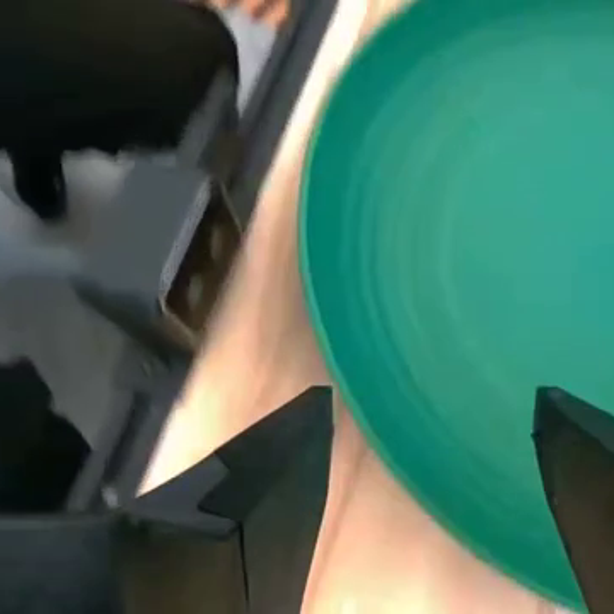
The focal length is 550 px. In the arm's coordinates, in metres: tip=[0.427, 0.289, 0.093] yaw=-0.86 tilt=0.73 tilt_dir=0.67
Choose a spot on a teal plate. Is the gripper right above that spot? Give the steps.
Teal plate: at (613, 198)
Spot straight below the gripper: (408, 448)
Offset right in the picture ≈ 0.085 m
Offset up in the picture ≈ 0.101 m
Picture right, in the arm's axes = (cos(yaw), sin(yaw)) = (cos(-0.86), sin(-0.86)) = (0.652, -0.758)
Picture up, in the arm's axes = (-sin(yaw), cos(yaw)) = (0.758, 0.652)
Move = offset right · picture right + offset up · picture up = 0.085 · (0.652, -0.758) + 0.101 · (0.758, 0.652) = (0.132, 0.001) m
Goal = tip + move = (0.427, 0.289) + (0.132, 0.001) = (0.559, 0.290) m
Distance to move = √(0.132² + 0.001²) = 0.132 m
Lined up (within 0.02 m)? 0.132 ≥ 0.02, so no
